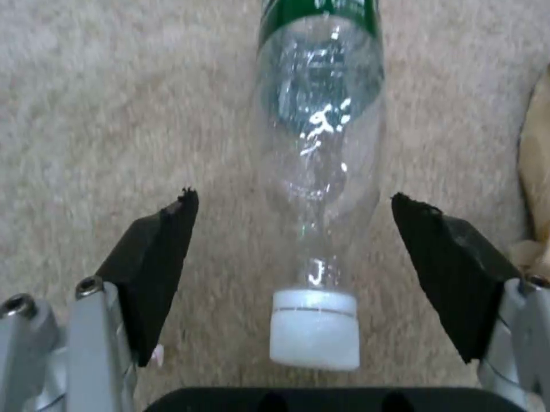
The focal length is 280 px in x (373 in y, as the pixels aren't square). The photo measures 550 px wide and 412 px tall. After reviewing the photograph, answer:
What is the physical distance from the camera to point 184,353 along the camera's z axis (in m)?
0.107

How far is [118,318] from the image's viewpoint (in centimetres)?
7.4

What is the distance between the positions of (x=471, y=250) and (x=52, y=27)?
0.698 feet

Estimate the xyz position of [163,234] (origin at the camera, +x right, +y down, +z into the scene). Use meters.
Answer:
(-0.039, 0.007, 0.096)

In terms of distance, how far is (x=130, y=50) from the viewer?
0.154 meters

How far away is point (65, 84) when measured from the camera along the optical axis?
14.1 cm

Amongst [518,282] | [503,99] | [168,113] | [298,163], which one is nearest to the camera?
[518,282]

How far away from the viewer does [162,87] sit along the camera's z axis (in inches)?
5.84

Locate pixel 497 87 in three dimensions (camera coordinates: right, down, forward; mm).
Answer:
(150, -61, 187)

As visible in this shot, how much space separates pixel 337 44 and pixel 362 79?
15 millimetres

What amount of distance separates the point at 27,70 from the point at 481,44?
11.19 inches

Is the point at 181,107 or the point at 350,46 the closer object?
the point at 350,46

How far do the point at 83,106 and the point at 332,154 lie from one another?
123mm

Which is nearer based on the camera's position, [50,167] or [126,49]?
[50,167]

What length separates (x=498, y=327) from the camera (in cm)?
7.9

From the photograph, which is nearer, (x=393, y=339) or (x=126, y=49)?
(x=393, y=339)

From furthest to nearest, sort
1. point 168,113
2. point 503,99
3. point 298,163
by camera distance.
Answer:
point 503,99 → point 168,113 → point 298,163

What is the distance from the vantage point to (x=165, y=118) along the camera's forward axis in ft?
0.465

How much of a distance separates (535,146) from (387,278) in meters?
0.111

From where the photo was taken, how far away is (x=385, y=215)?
14.1 cm

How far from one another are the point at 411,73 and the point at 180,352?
17.9 centimetres

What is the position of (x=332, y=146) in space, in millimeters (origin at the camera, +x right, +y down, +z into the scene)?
(23, -19, 113)

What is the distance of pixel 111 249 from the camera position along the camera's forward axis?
117 millimetres
